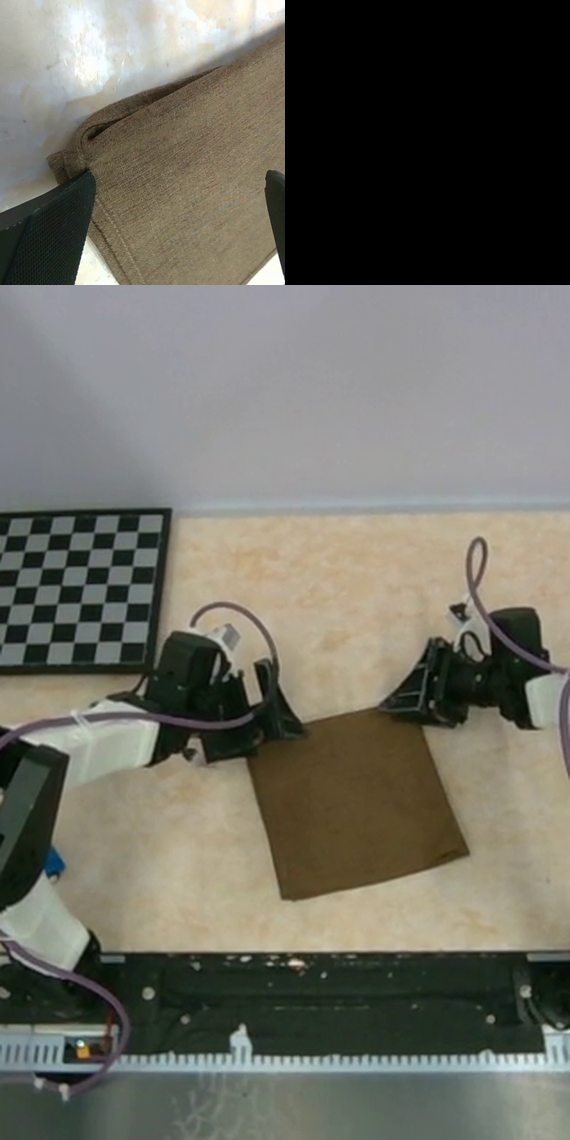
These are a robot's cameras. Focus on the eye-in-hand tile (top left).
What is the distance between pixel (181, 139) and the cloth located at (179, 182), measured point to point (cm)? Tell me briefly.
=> Pixel (181, 139) and the cloth located at (179, 182) are 3.0 cm apart.
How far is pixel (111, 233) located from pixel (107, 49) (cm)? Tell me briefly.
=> The distance of pixel (111, 233) from pixel (107, 49) is about 10.1 cm.
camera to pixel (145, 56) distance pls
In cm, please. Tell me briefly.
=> The camera is separated from pixel (145, 56) by 15.2 cm.
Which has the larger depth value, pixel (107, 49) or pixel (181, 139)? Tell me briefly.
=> Between pixel (181, 139) and pixel (107, 49), the one that lies farther from the camera is pixel (181, 139).
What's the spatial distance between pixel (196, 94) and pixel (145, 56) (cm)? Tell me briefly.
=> The 3D distance between pixel (196, 94) and pixel (145, 56) comes to 4.0 cm.
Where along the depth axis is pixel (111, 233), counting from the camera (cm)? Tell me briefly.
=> Along the camera's viewing axis, pixel (111, 233) is 17.4 cm out.
